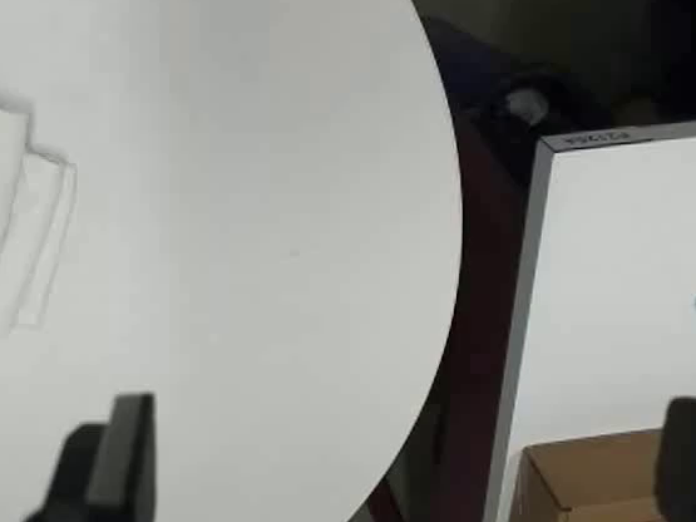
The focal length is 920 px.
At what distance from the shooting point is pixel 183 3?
23.03 inches

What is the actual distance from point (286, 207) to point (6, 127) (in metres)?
0.206

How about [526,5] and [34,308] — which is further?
[526,5]

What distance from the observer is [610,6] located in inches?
60.74

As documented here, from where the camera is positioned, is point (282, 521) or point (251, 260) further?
point (282, 521)

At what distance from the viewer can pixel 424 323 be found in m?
0.766

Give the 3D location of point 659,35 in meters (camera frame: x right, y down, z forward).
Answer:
(0.492, -0.358, 1.584)

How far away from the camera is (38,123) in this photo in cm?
59.6

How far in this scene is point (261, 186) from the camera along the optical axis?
2.175ft

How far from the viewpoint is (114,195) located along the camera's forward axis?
63.6 centimetres

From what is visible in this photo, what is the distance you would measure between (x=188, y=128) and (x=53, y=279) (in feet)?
0.497

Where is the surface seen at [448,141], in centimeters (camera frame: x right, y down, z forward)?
(7.0, -8.5, 68.5)

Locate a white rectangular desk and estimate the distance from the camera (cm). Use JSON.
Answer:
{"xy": [618, 313], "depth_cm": 82.3}

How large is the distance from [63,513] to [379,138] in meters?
0.575

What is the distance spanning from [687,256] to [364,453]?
0.318 metres

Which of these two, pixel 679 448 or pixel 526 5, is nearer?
pixel 679 448

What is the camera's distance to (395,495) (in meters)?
1.347

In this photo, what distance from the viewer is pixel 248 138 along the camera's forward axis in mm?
642
